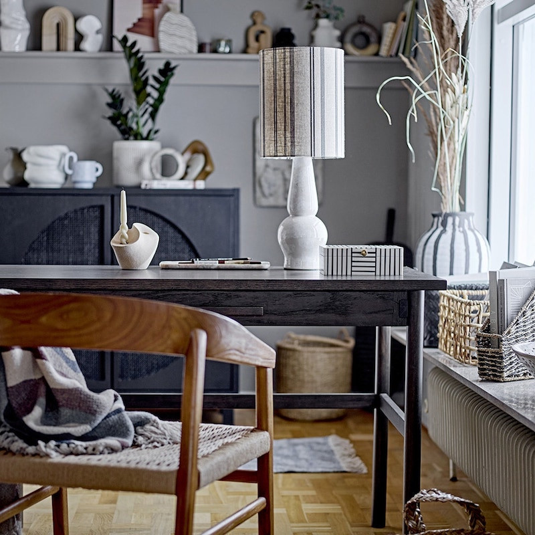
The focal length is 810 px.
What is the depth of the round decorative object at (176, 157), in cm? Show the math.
Endpoints: (150, 164), (186, 164)
Real size ≈ 16.5 cm
Size in the image = 186 - 150 = 36 px
Distance = focal length · real size / size in the image = 810 · 16.5 / 36 = 371.2 cm
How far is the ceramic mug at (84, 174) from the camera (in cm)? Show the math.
Endpoints: (70, 174), (101, 174)
Real size ≈ 14.2 cm
Size in the image = 101 - 70 = 31 px
Distance = focal length · real size / size in the image = 810 · 14.2 / 31 = 371.0 cm
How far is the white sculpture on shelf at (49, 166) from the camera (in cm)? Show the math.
Endpoints: (21, 157), (77, 157)
Real size ≈ 25.0 cm
Size in the image = 77 - 21 = 56 px
Distance = focal length · real size / size in the image = 810 · 25.0 / 56 = 361.6 cm
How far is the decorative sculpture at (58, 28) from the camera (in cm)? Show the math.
Endpoints: (55, 6), (55, 51)
Real size ≈ 21.9 cm
Size in the image = 51 - 6 = 45 px
Distance = focal length · real size / size in the image = 810 · 21.9 / 45 = 394.2 cm
